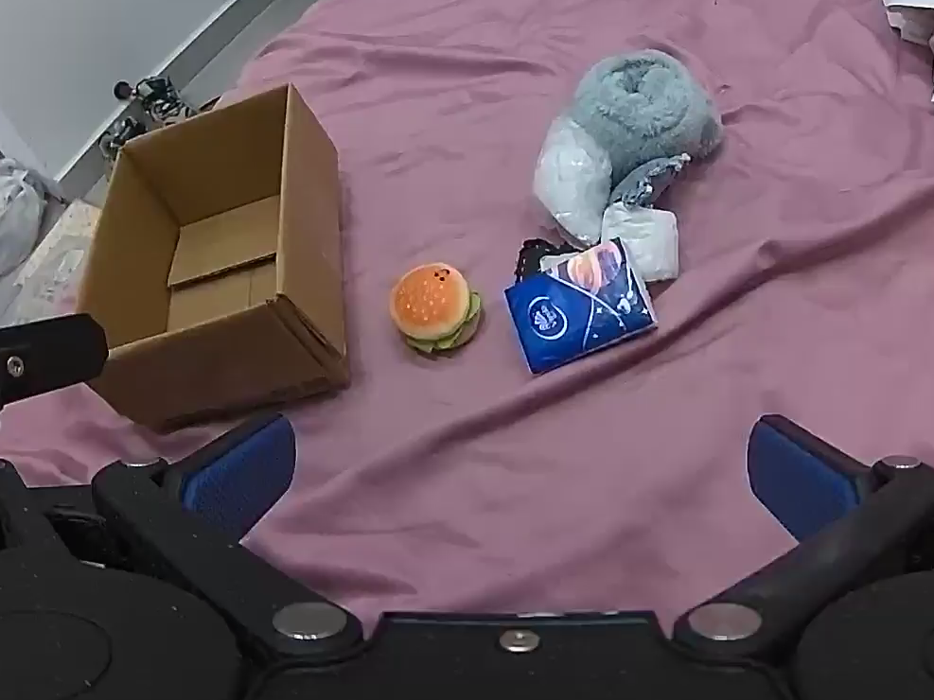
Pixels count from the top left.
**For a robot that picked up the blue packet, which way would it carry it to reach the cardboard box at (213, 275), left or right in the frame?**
left

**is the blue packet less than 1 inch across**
no

